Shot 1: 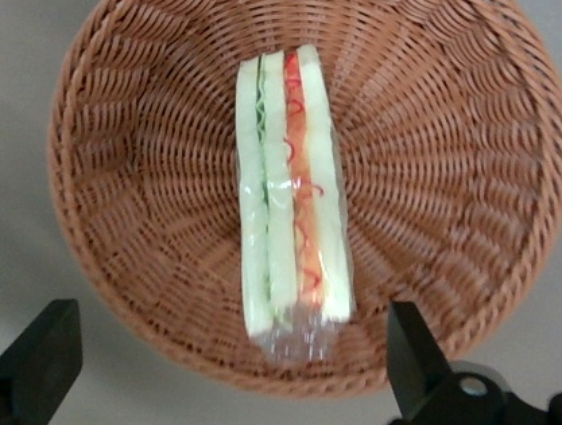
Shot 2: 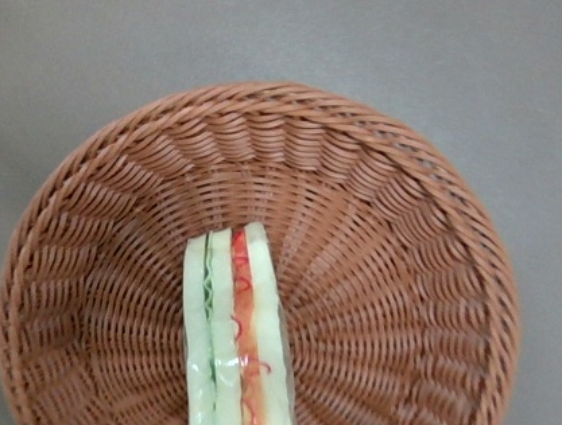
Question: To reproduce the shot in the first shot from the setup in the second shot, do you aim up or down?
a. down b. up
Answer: a.

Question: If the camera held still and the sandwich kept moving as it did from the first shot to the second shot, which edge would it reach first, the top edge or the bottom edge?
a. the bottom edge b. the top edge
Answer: a.

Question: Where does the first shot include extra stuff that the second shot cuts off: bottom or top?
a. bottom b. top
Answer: a.

